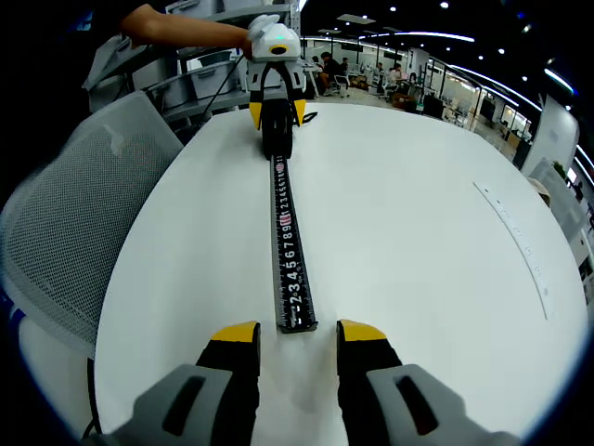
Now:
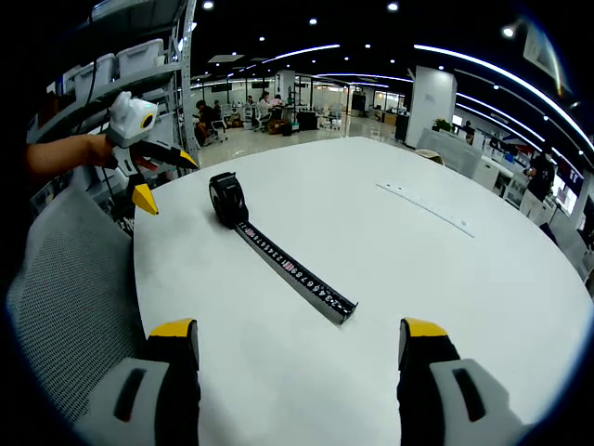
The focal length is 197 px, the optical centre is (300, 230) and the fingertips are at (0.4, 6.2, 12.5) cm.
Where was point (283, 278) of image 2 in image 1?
[271, 233]
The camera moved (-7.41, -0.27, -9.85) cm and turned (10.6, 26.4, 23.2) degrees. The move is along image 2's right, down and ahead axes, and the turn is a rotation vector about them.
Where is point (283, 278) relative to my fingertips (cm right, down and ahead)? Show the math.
Match in image 1: (271, 233)
Lens distortion: small
Corrected for the turn = (271, 233) rotated by (-10.6, -26.4, -23.2) degrees = (177, 309)
Parallax in x = 177 - 283 = -106 px
Pixels from centre = 177 - 300 = -123 px
Depth = (focal length * move right - pixels from centre * move ahead) / parallax = (197 * (-7.41) - (-123) * (-9.85)) / (-106) = (-1459.77 - 1211.55) / (-106) = -2671.32 / (-106) = 25.2 cm
Right of the camera = (x - centre x) * depth / focal length = (283 - 300) * 25.2 / 197 = -2.2 cm
Down from the camera = (y - centre y) * depth / focal length = (278 - 230) * 25.2 / 197 = 6.1 cm
Offset = (right, down, depth) - fingertips = (-2.2, 6.1, 25.2) - (0.4, 6.2, 12.5) = (-2.6, -0.1, 12.7) cm
If I closed now, would that point be between the fingertips? no
